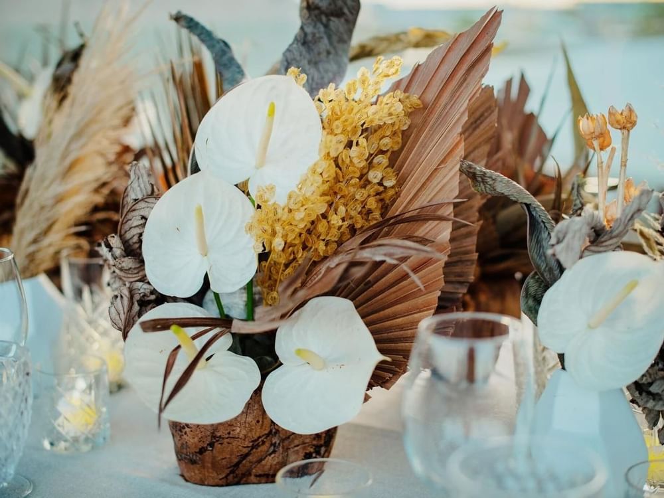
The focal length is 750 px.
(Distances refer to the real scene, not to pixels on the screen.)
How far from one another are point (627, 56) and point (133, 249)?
1911 mm

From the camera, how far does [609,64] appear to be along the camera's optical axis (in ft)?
6.93

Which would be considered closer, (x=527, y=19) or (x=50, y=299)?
(x=50, y=299)

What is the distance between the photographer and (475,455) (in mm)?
422

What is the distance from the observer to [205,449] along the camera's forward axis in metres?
0.56

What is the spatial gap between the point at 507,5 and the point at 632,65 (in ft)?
1.27

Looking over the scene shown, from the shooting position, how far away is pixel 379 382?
22.5 inches

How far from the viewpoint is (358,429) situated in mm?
696

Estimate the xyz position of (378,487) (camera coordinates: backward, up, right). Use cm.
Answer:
(-58, -18, 4)

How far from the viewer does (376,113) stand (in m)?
0.51

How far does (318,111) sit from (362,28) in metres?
1.63

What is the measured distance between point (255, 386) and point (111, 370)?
15.1 inches

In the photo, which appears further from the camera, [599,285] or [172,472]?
[172,472]

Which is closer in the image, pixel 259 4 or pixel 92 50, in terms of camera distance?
pixel 92 50

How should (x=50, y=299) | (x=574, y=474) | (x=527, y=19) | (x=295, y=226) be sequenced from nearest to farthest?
1. (x=574, y=474)
2. (x=295, y=226)
3. (x=50, y=299)
4. (x=527, y=19)

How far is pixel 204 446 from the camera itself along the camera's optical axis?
562 millimetres

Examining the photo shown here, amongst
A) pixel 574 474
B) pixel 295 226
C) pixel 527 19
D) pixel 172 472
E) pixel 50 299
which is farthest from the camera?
pixel 527 19

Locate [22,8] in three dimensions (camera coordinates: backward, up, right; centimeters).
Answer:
(-227, 73, -93)

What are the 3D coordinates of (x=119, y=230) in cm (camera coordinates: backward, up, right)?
(-57, 1, -16)

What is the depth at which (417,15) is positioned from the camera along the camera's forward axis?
2232 mm

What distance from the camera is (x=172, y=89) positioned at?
2.58 feet

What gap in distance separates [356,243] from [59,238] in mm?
613

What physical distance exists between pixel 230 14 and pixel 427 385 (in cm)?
208
